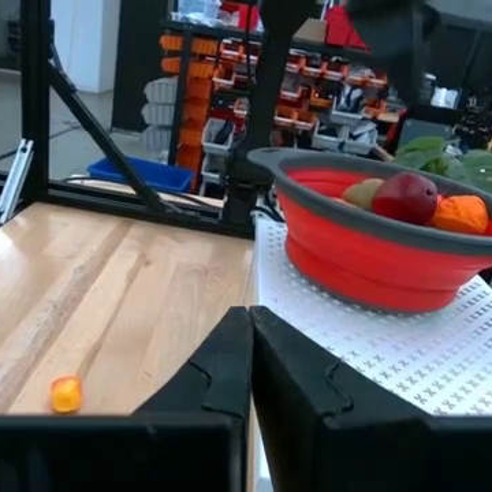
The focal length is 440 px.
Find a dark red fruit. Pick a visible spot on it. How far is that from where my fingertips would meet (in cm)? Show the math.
Where the fingertips would meet: at (246, 325), depth ~ 10.9 cm
Dark red fruit: at (406, 197), depth ~ 32.4 cm
Forward = object depth - fingertip depth = 32.4 - 10.9 = 21.5 cm
Right of the fingertips ~ 13.9 cm
Down from the fingertips ~ -5.7 cm
Total distance = sqrt(forward**2 + right**2 + down**2) = sqrt(21.5**2 + 13.9**2 + (-5.7)**2) = 26.2 cm
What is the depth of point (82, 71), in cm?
519.6
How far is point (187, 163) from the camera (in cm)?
303.2
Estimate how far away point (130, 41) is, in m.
4.254
